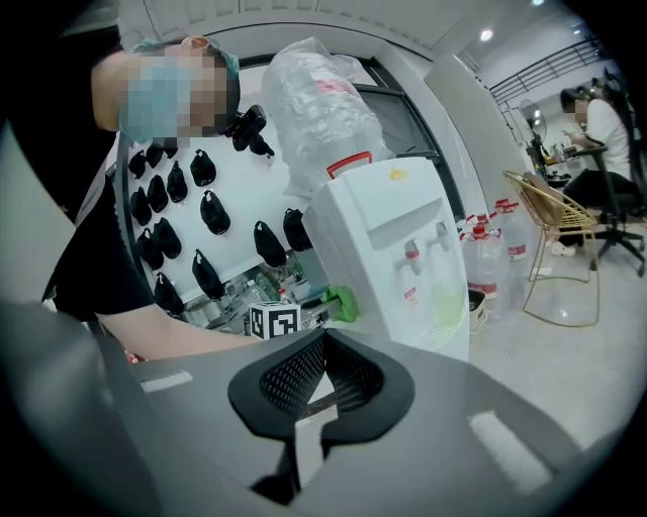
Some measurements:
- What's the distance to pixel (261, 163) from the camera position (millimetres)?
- 807 millimetres
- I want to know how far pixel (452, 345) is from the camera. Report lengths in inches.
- 10.0 inches
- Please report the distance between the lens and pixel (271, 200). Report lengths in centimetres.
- 83.4 centimetres
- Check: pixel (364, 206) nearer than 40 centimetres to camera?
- yes
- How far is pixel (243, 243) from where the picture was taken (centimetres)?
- 79.8 centimetres
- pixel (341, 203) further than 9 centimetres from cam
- yes
